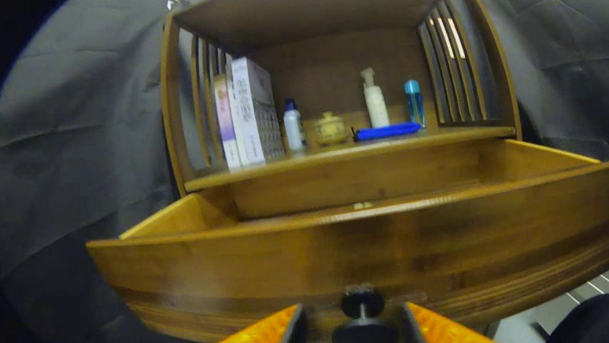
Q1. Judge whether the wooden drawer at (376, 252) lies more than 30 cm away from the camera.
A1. no

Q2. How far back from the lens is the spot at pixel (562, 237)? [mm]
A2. roughly 106 mm

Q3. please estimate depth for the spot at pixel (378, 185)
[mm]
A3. roughly 437 mm

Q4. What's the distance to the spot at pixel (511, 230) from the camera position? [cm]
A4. roughly 11.3 cm

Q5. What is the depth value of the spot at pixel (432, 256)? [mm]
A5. roughly 125 mm

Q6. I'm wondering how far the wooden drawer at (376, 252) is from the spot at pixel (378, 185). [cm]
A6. roughly 32.2 cm

